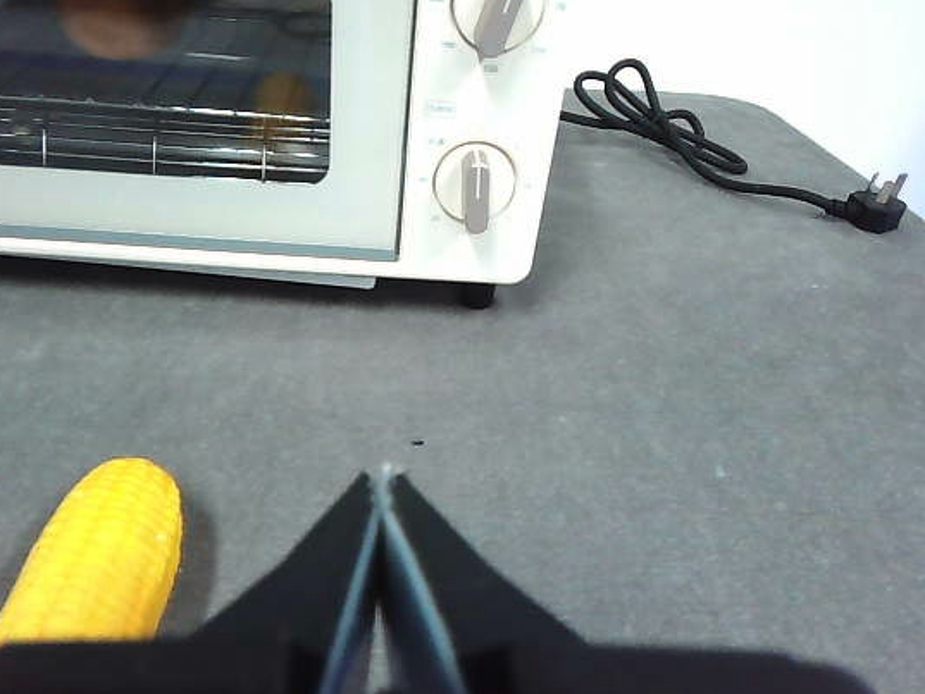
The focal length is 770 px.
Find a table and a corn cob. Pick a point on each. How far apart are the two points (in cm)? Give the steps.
Table: pixel (650, 377), depth ≈ 36.7 cm
Corn cob: pixel (99, 558), depth ≈ 20.6 cm
Offset across the image ≈ 20.4 cm
Depth offset = 36.7 − 20.6 = 16.1 cm
Total distance = √(offset across the image² + depth offset²) = √(20.4² + 16.1²) = 26.0 cm
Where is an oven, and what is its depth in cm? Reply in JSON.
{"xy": [378, 138], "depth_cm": 33.9}
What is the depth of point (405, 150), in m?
0.341
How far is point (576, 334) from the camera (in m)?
0.395
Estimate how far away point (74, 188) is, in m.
0.355
